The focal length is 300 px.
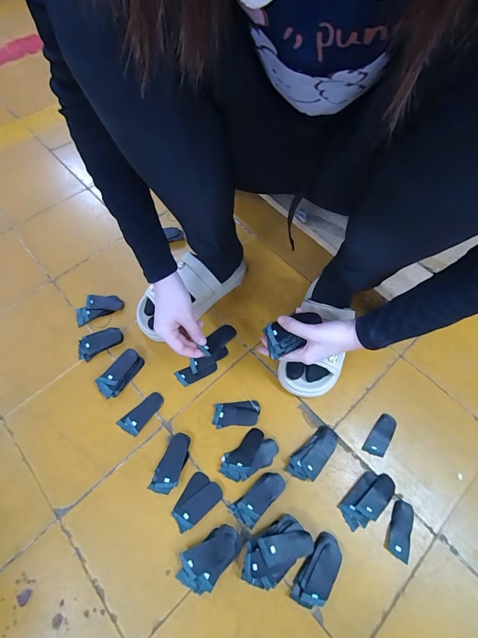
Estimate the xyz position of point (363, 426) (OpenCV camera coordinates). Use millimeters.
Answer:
(211, 183, 519)

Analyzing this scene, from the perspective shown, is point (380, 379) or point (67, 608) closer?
point (67, 608)

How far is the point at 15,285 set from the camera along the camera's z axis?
2.091ft

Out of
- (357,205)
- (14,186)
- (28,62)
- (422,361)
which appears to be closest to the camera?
(357,205)

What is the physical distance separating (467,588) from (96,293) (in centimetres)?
76.7

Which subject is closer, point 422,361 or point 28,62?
point 422,361

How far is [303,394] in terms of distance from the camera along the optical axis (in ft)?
1.725

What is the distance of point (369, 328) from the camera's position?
1.297 feet

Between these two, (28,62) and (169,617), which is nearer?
(169,617)

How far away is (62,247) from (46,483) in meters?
0.476

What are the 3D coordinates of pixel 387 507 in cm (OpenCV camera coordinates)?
(22.4, 28.6, 46.1)

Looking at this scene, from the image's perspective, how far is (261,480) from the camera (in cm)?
46.8

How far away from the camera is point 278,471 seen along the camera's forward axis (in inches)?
19.02

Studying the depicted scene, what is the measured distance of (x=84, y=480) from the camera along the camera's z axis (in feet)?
1.566

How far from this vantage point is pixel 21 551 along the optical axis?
1.440 feet

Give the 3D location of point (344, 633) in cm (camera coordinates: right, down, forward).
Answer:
(13.8, 41.0, 39.8)

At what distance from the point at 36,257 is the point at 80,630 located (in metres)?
0.644

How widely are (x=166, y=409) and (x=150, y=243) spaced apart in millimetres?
281

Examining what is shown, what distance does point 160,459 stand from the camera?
49.5 cm

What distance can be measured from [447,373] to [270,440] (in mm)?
347

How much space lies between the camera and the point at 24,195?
29.75 inches

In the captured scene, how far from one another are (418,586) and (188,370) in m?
0.456

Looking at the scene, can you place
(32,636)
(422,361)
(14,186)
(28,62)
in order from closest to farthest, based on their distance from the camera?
(32,636) < (422,361) < (14,186) < (28,62)
